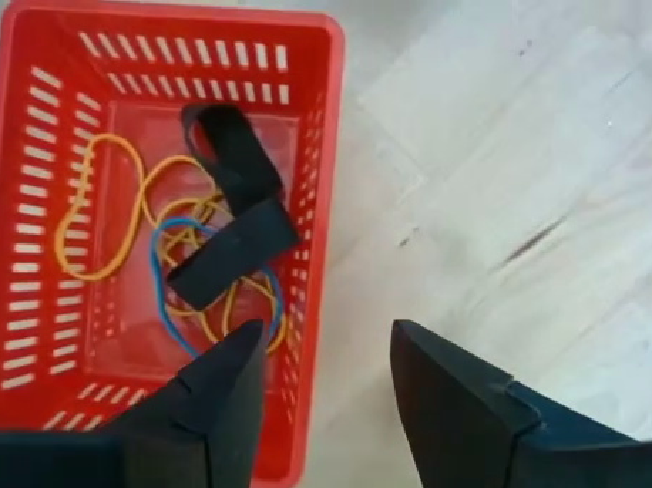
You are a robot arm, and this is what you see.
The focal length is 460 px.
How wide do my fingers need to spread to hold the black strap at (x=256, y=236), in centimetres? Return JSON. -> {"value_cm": 1.8}
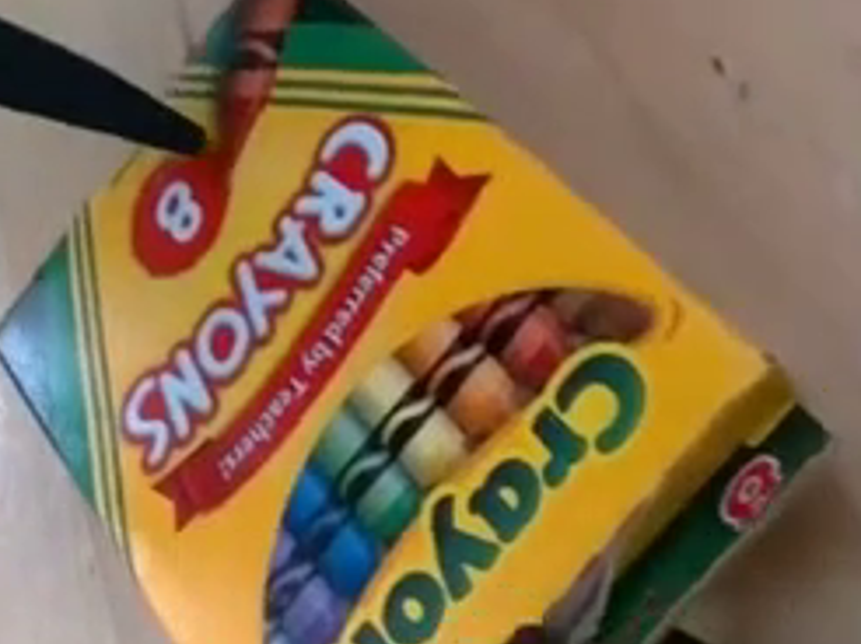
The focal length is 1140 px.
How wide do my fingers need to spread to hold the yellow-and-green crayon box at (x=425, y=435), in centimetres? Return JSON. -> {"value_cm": 6.8}
